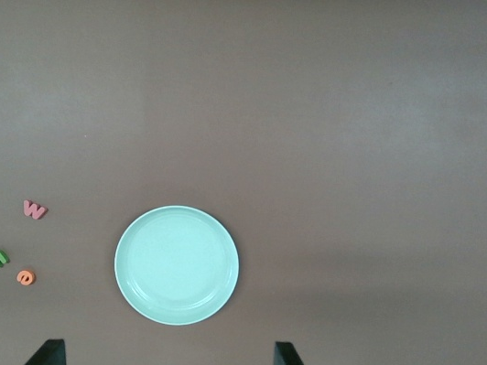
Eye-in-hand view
the blue plate width - 198 mm
camera depth of the blue plate - 583 mm
